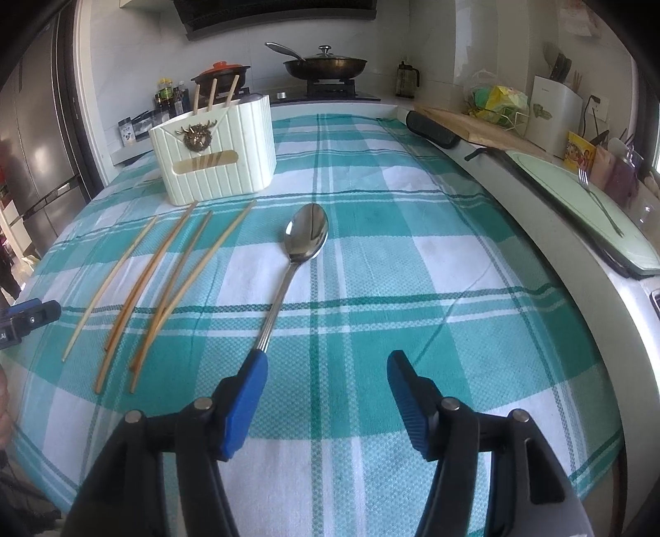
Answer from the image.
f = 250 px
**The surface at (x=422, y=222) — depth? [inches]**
Around 10.0 inches.

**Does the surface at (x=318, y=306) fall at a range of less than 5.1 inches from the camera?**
nope

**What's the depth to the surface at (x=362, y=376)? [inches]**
5.8 inches or so.

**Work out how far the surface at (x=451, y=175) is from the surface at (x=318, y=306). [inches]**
Roughly 13.0 inches.

